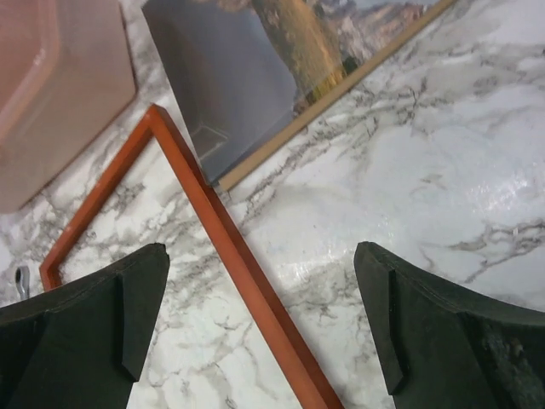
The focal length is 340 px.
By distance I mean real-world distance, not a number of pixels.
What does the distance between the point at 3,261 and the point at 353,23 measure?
0.737m

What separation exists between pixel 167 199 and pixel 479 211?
31.3 centimetres

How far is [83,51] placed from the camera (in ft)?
1.224

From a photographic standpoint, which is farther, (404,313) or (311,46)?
(311,46)

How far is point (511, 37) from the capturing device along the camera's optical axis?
21.8 cm

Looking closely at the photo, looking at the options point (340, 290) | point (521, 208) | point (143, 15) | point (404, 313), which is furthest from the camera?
point (143, 15)

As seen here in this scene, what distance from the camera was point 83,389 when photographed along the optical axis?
0.083 meters

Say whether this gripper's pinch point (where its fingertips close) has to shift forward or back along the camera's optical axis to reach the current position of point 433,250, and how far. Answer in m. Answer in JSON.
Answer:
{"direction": "forward", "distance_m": 0.082}

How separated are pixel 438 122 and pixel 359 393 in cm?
20.8

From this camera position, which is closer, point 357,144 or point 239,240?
point 357,144

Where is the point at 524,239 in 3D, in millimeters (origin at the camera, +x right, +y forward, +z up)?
(154, 204, -20)

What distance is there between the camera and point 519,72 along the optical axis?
21.4 centimetres

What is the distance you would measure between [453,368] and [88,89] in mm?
448

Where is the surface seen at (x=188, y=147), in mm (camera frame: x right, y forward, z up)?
(-97, 375, 66)

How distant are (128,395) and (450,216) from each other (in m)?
0.214

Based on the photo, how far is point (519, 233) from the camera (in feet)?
0.676

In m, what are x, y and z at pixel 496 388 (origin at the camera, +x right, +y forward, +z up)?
(0.041, 0.061, -0.033)

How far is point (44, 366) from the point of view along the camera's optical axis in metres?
0.069

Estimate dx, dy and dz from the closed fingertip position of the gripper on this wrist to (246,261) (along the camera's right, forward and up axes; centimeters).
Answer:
(-1.9, 15.1, -2.9)

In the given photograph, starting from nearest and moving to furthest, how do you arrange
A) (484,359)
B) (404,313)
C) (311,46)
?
1. (484,359)
2. (404,313)
3. (311,46)

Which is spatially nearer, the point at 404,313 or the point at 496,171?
the point at 404,313

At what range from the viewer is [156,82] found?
42.6 centimetres

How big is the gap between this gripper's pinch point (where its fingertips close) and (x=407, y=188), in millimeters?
145

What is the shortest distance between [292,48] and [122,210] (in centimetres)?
29.5

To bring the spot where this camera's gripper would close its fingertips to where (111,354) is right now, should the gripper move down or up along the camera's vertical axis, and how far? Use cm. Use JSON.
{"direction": "down", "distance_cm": 2.4}

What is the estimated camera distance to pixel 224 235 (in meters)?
0.312

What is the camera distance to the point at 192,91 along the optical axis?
1.241 feet
